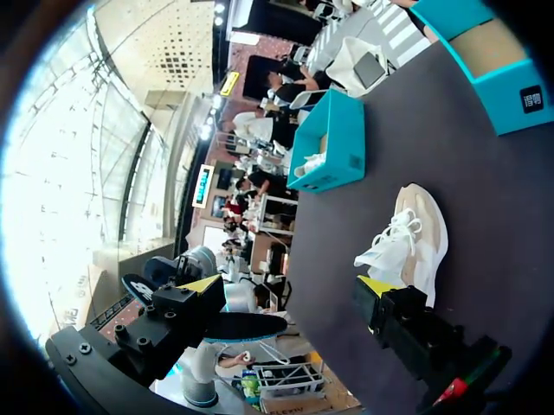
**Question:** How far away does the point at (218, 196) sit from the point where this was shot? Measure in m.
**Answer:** The point at (218, 196) sits about 6.559 m away.

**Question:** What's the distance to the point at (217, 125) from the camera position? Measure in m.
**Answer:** Looks like 5.893 m.

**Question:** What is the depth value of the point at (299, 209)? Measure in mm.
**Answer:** Somewhere near 1023 mm.

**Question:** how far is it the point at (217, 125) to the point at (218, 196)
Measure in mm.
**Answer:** Estimated: 2729 mm.

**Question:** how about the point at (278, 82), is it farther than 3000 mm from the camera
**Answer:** No

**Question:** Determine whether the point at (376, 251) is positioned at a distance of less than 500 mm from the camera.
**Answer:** Yes

